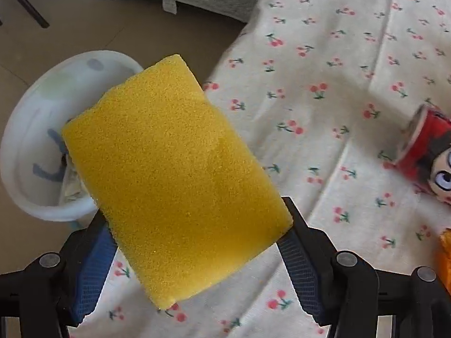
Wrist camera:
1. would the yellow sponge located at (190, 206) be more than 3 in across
No.
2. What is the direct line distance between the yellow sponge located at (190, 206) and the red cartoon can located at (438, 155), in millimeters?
That's roughly 152 mm.
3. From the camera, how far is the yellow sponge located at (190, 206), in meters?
Approximately 0.096 m.
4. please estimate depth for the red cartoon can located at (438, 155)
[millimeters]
I'd say 131 mm.
